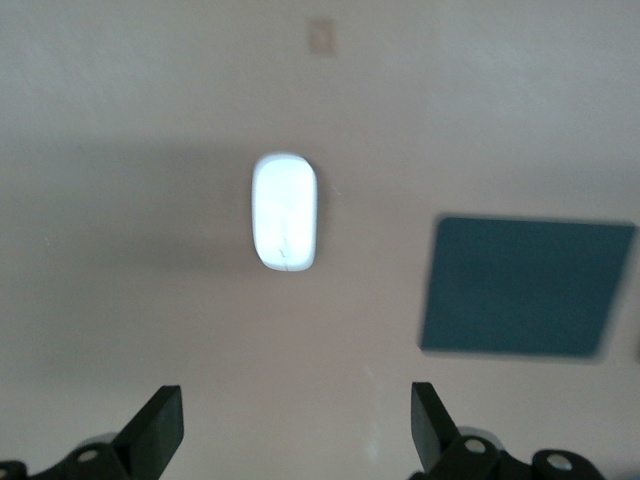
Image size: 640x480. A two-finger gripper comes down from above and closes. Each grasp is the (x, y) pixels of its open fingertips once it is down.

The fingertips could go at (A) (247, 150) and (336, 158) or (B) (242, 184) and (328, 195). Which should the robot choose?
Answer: B

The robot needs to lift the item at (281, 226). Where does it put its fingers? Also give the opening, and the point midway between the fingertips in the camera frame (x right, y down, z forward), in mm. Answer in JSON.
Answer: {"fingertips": [[244, 213], [325, 215]], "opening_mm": 81, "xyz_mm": [-38, -30, 387]}

